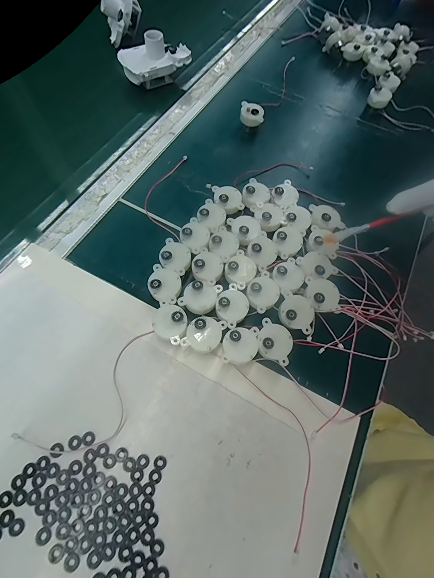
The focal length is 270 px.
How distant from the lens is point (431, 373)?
46.32 inches

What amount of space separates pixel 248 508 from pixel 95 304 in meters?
0.229

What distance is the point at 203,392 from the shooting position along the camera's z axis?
25.1cm

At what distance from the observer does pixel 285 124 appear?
41.4 cm

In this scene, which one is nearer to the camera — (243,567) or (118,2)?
(243,567)

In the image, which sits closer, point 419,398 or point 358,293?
point 358,293

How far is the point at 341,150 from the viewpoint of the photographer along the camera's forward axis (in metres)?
0.398

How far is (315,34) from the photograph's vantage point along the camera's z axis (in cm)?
50.7

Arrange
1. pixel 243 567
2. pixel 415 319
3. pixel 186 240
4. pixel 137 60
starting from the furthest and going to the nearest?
pixel 415 319, pixel 137 60, pixel 186 240, pixel 243 567

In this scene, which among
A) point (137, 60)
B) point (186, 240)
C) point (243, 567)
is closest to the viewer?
point (243, 567)

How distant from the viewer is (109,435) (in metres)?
0.231

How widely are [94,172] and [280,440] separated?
369 millimetres

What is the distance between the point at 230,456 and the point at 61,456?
0.141 meters

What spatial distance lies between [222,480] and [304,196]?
32.8 centimetres

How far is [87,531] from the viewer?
8.06 inches

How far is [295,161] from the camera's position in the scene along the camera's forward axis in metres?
0.378

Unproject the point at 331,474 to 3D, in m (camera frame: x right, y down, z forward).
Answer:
(0.096, 0.157, 0.229)

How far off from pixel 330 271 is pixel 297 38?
19.93 inches

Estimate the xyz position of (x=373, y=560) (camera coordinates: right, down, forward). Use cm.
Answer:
(11.7, 20.3, 20.2)

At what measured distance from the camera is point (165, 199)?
336 millimetres

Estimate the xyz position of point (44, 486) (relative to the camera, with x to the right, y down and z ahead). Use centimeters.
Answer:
(-13.7, 15.7, 21.5)

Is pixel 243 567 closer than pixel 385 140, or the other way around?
pixel 243 567

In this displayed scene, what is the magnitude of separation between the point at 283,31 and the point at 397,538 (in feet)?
2.416
